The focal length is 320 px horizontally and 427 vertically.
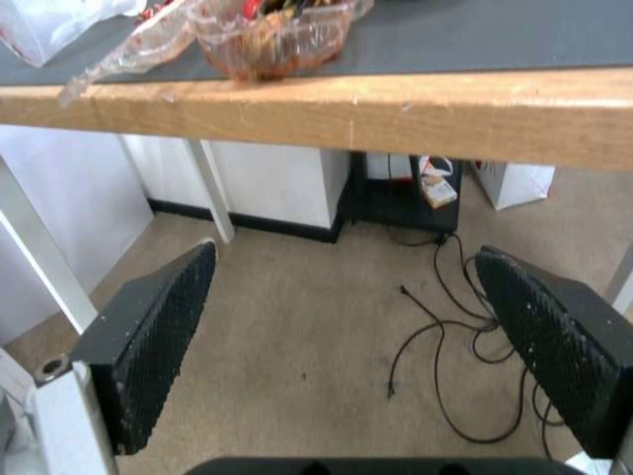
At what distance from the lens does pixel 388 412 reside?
0.80 metres

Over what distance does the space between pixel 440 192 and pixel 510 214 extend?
10.63 inches

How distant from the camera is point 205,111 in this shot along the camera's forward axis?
194 mm

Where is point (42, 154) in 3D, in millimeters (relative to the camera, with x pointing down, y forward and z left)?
(-210, 1061, 917)

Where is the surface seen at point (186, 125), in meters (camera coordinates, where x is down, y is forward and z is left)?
(-0.055, 0.205, 0.084)

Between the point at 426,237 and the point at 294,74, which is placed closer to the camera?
the point at 294,74

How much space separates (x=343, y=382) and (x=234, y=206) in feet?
2.32

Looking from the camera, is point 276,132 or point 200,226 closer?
point 276,132

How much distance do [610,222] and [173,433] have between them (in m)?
1.46

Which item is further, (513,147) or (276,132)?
(276,132)

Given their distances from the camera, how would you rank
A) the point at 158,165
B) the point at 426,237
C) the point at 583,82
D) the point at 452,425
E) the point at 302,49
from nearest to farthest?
1. the point at 583,82
2. the point at 302,49
3. the point at 452,425
4. the point at 426,237
5. the point at 158,165

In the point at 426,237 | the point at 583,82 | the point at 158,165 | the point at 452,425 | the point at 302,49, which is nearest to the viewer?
the point at 583,82

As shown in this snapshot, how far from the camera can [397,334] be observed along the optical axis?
3.036 feet

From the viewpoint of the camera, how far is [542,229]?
1.08 metres

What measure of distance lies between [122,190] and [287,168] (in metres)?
0.76

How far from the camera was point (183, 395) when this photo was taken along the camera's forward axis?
931 millimetres

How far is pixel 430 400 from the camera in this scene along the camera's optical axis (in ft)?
2.62

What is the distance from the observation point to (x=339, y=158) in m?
1.17

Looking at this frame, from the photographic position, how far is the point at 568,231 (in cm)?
106.0

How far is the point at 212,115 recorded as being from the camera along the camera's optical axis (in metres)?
0.19

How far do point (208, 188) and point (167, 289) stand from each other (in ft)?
3.70

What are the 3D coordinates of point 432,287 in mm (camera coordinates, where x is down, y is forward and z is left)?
(116, 1000, -365)

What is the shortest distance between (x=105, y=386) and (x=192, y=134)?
0.16 metres
